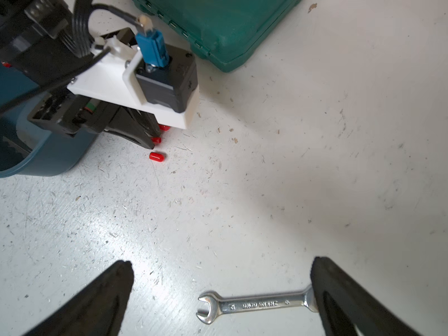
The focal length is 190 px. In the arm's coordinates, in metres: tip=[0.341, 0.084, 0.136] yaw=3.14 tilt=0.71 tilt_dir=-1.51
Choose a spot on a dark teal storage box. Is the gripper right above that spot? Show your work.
Dark teal storage box: at (223, 27)
Spot straight below the gripper: (224, 239)
Error right in the picture ≈ 0.000 m
Error up in the picture ≈ 0.224 m
Picture right, in the arm's axes = (cos(yaw), sin(yaw)) = (cos(3.14), sin(3.14)) = (-1.000, 0.002)
Picture up, in the arm's axes = (-sin(yaw), cos(yaw)) = (-0.002, -1.000)
Move = error right · picture right + error up · picture up = 0.000 · (-1.000, 0.002) + 0.224 · (-0.002, -1.000) = (0.000, -0.224) m
New position = tip + move = (0.341, 0.084) + (0.000, -0.224) = (0.341, -0.140) m
Distance to move = √(0.000² + (-0.224)²) = 0.224 m
Lined up (within 0.02 m)? 0.224 ≥ 0.02, so no
